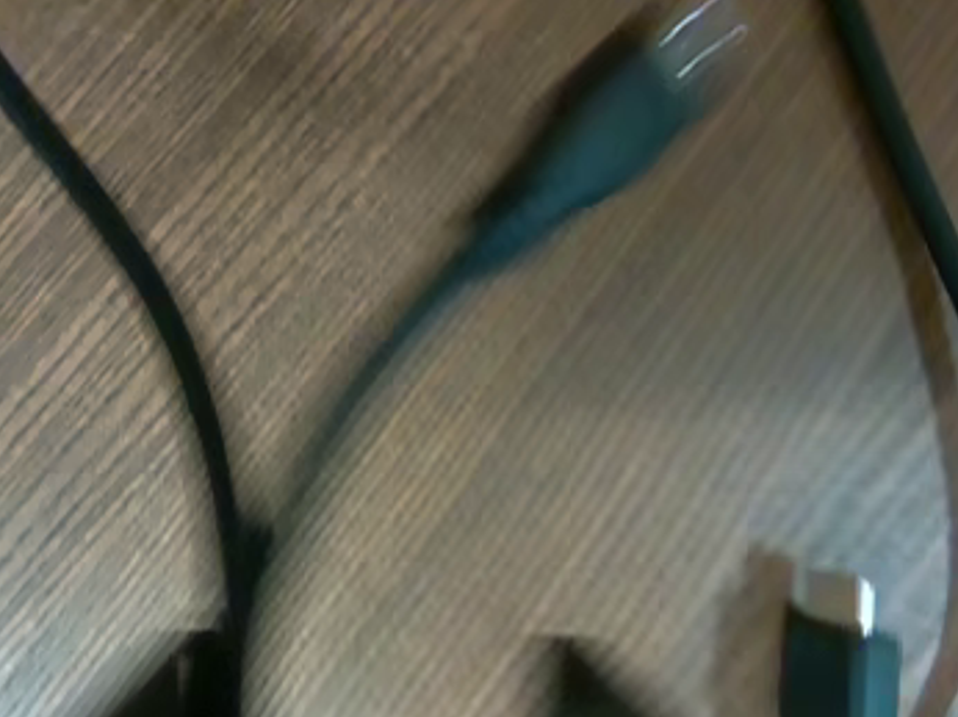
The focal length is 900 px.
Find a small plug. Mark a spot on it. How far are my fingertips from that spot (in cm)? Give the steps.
Where the fingertips would meet: at (382, 679), depth ~ 9.5 cm
Small plug: at (840, 657), depth ~ 17.5 cm
Ahead = object depth - fingertip depth = 17.5 - 9.5 = 8.0 cm
Right of the fingertips ~ 9.0 cm
Down from the fingertips ~ 2.6 cm
Total distance = sqrt(ahead**2 + right**2 + down**2) = sqrt(8.0**2 + 9.0**2 + 2.6**2) = 12.3 cm
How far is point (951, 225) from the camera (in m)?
0.182
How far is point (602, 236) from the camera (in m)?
0.180
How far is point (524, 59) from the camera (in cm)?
18.1
